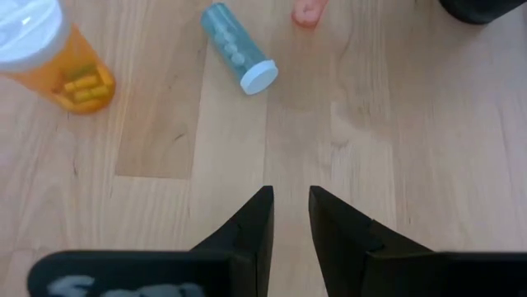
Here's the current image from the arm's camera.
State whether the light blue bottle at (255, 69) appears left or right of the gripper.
Left.

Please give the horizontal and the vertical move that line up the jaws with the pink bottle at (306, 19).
Right 2 centimetres; up 8 centimetres.

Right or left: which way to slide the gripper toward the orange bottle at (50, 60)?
Left.

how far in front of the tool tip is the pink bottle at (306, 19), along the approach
About 14 centimetres.

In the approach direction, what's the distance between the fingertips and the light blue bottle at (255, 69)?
About 8 centimetres.

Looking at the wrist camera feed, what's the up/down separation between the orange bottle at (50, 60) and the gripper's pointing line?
Up 5 centimetres.

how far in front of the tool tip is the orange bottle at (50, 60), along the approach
About 3 centimetres.

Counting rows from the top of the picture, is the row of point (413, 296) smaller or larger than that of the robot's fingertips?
Larger.

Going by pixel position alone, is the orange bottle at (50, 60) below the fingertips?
No.

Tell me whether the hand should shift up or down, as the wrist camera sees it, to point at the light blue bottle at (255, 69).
Up.

